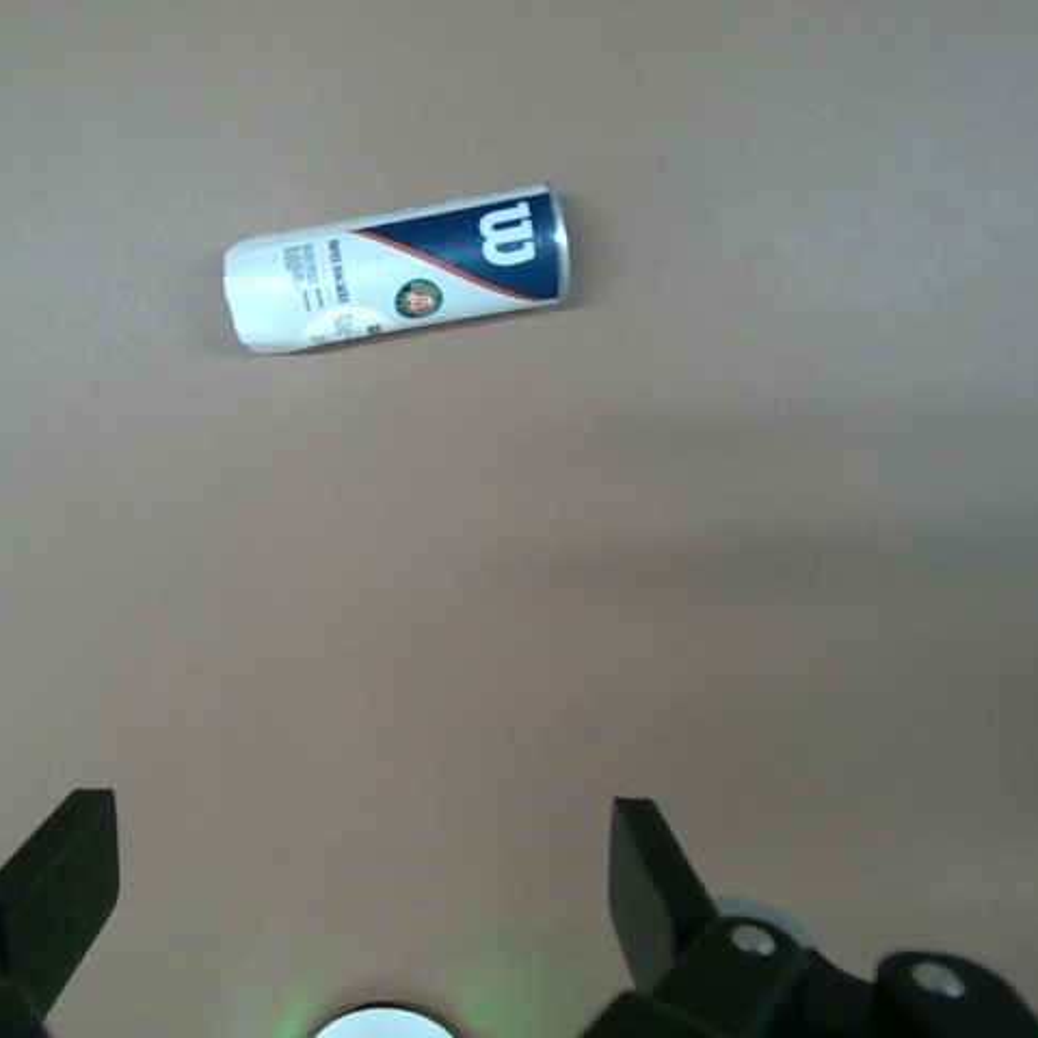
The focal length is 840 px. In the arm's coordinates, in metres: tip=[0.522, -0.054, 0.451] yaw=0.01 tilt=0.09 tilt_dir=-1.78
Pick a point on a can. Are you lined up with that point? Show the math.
Can: at (489, 254)
Going straight down, the gripper lands at: (416, 502)
Offset right in the picture ≈ 0.050 m
Offset up in the picture ≈ 0.163 m
Picture right, in the arm's axes = (cos(yaw), sin(yaw)) = (cos(0.01), sin(0.01)) = (1.000, 0.010)
Picture up, in the arm's axes = (-sin(yaw), cos(yaw)) = (-0.010, 1.000)
Move = offset right * picture right + offset up * picture up = 0.050 * (1.000, 0.010) + 0.163 * (-0.010, 1.000) = (0.048, 0.164) m
New position = tip + move = (0.522, -0.054) + (0.048, 0.164) = (0.570, 0.110) m
Length of the move = sqrt(0.048^2 + 0.164^2) = 0.171 m
Lined up (within 0.02 m)? 0.171 >= 0.02, so no
